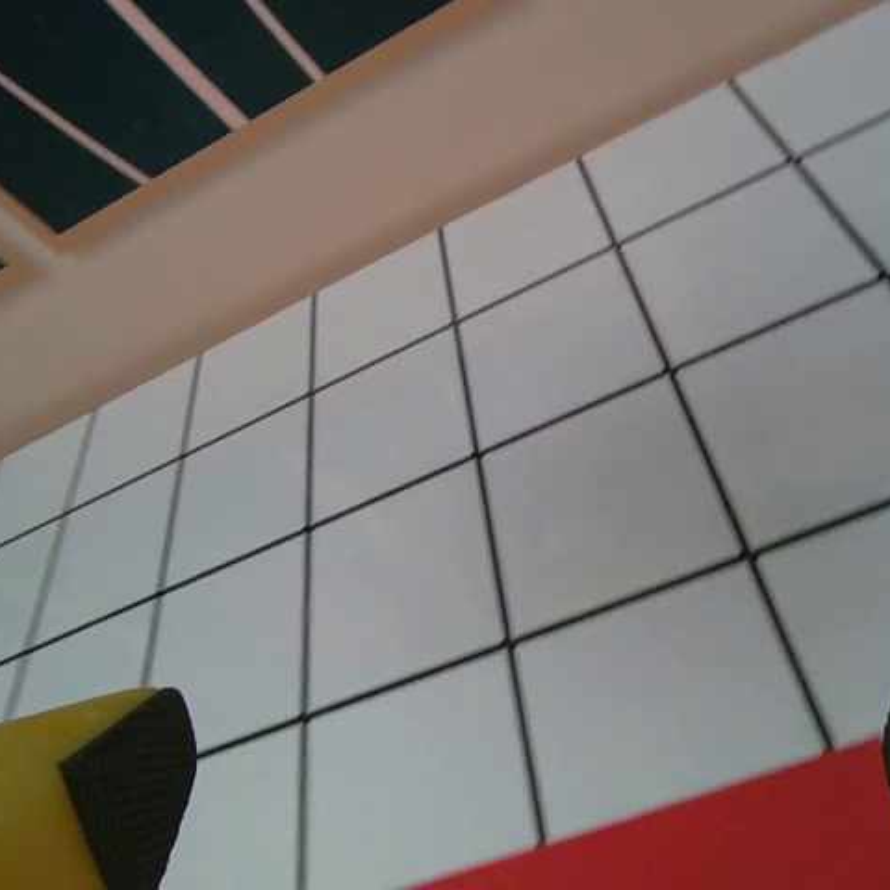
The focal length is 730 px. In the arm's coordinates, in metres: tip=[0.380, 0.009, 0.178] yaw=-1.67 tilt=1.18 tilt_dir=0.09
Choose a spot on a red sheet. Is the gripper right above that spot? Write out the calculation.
Red sheet: pixel (727, 837)
Going straight down, the gripper lands: below the picture
Offset right in the picture ≈ -0.013 m
Offset up in the picture ≈ 0.016 m
Picture right, in the arm's axes = (cos(yaw), sin(yaw)) = (cos(-1.67), sin(-1.67)) = (-0.099, -0.995)
Picture up, in the arm's axes = (-sin(yaw), cos(yaw)) = (0.995, -0.099)
Move = offset right × picture right + offset up × picture up = -0.013 × (-0.099, -0.995) + 0.016 × (0.995, -0.099) = (0.017, 0.011) m
New position = tip + move = (0.380, 0.009) + (0.017, 0.011) = (0.397, 0.020) m
Length of the move = √(0.017² + 0.011²) = 0.02025 m
Lined up (within 0.02 m)? 0.02025 ≥ 0.02, so no
